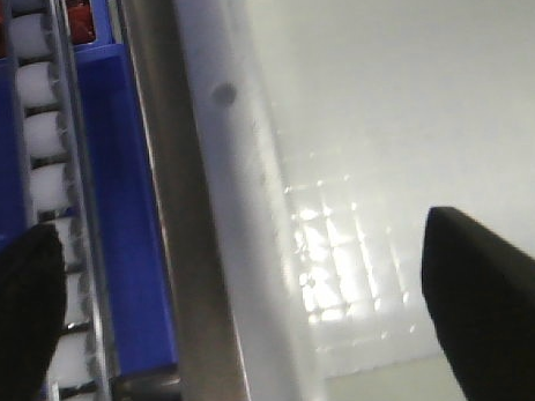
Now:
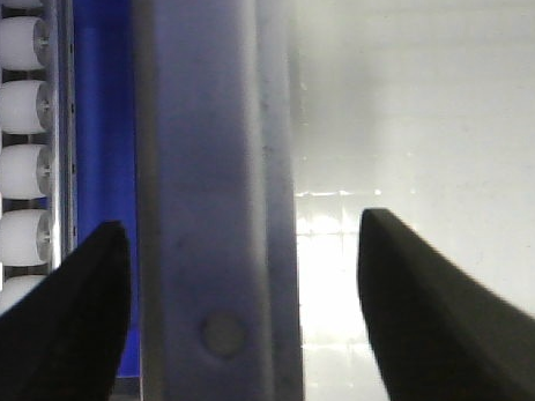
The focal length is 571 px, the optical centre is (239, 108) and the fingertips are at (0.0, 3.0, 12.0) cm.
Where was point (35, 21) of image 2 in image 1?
[46, 65]
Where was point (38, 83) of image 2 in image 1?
[55, 113]
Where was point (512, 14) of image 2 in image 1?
out of view
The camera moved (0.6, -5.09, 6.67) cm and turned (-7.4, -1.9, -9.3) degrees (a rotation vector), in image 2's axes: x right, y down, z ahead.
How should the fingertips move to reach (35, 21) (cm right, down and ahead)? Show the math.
Same point in image 1: (46, 65)
Lens distortion: small
Corrected for the turn = (46, 65) rotated by (7.4, 1.9, 9.3) degrees = (78, -39)
Parallax in y = -39 − 21 = -60 px
Pixels from centre = -39 − 108 = -147 px
Depth = (focal length × move down − pixels from centre × move ahead) / parallax = (571 × (-5.09) − (-147) × 6.67) / (-60) = (-2906.39 − (-980.49)) / (-60) = -1925.9 / (-60) = 32.1 cm
Right of the camera = (x − centre x) × depth / focal length = (35 − 239) × 32.1 / 571 = -11.5 cm
Down from the camera = (y − centre y) × depth / focal length = (21 − 108) × 32.1 / 571 = -4.9 cm
From the fingertips = (right, down, depth) − fingertips = (-11.5, -4.9, 32.1) − (0.0, 3.0, 12.0) = (-11.5, -7.9, 20.1) cm
Would closing now pinch that exact spot? no
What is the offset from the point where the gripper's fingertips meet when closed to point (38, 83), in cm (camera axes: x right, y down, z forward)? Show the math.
Same point in image 1: (55, 113)
Lens distortion: small
Corrected for the turn = (55, 113) rotated by (7.4, 1.9, 9.3) degrees = (81, 11)
Parallax in y = 11 − 83 = -72 px
Pixels from centre = 11 − 108 = -97 px
Depth = (focal length × move down − pixels from centre × move ahead) / parallax = (571 × (-5.09) − (-97) × 6.67) / (-72) = (-2906.39 − (-646.99)) / (-72) = -2259.4 / (-72) = 31.4 cm
Right of the camera = (x − centre x) × depth / focal length = (38 − 239) × 31.4 / 571 = -11.1 cm
Down from the camera = (y − centre y) × depth / focal length = (83 − 108) × 31.4 / 571 = -1.4 cm
From the fingertips = (right, down, depth) − fingertips = (-11.1, -1.4, 31.4) − (0.0, 3.0, 12.0) = (-11.1, -4.4, 19.4) cm
Would closing now pinch that exact spot? no
